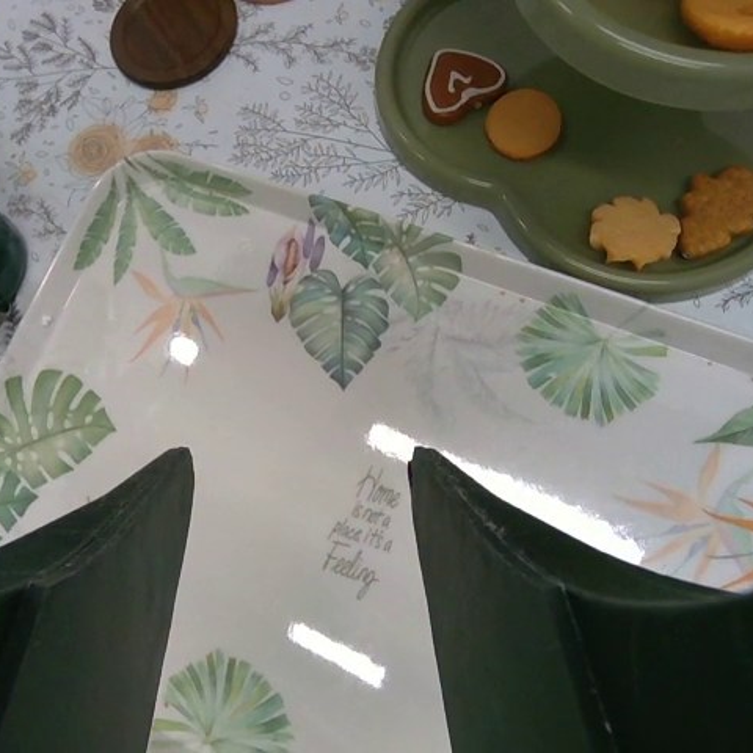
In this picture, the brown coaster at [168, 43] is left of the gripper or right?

Left.

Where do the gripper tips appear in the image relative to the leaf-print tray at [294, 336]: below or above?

Below.

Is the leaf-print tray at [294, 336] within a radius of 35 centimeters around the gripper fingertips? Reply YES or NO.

YES.

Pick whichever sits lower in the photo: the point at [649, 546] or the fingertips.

The point at [649, 546].

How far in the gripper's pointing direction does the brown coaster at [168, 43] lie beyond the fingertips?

14 inches.

